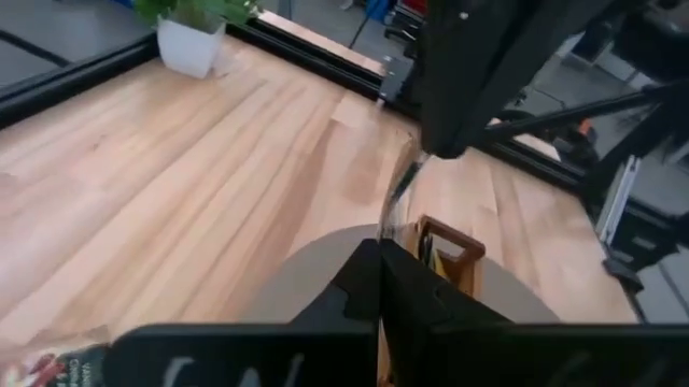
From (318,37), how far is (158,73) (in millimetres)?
377

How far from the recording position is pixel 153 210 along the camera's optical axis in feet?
1.00

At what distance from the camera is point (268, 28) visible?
628 millimetres

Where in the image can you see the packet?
(401,188)

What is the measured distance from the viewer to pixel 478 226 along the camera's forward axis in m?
0.47

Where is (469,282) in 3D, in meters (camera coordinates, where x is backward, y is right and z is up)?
(-0.323, 0.114, -0.079)

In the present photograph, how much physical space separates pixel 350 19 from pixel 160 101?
3710 millimetres

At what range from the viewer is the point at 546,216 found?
551mm

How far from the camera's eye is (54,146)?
12.38 inches

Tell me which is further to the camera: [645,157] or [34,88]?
[645,157]

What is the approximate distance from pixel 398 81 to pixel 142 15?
15.92 inches

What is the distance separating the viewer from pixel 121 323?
0.24 m

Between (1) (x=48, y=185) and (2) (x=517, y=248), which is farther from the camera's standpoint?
(2) (x=517, y=248)

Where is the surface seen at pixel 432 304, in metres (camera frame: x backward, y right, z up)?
(-0.065, 0.016, -0.020)

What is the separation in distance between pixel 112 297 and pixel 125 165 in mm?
138

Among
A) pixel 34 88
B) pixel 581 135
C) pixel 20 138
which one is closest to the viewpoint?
pixel 20 138

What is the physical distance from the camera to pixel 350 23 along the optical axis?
141.07 inches

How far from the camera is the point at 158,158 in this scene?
0.35m
